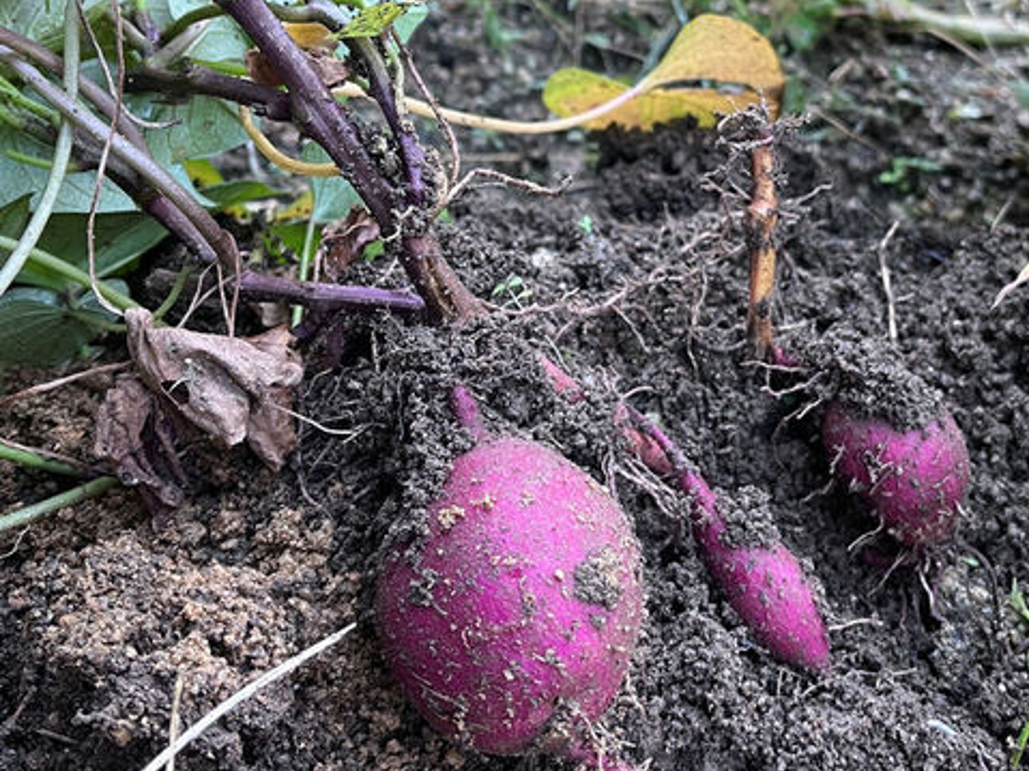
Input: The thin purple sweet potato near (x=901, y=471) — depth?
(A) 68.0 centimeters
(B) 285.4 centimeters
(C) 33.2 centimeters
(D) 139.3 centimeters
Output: (A) 68.0 centimeters
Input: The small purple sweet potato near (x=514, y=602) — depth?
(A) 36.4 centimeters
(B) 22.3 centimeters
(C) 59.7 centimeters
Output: (C) 59.7 centimeters
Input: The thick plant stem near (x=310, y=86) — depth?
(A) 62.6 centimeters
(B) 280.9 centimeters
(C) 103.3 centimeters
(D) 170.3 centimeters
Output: (A) 62.6 centimeters
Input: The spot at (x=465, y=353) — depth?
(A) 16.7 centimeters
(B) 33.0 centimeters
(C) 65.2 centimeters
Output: (C) 65.2 centimeters
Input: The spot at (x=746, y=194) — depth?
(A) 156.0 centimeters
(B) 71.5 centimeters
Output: (B) 71.5 centimeters
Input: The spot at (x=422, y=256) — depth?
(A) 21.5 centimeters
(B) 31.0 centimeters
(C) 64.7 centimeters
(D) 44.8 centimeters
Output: (C) 64.7 centimeters
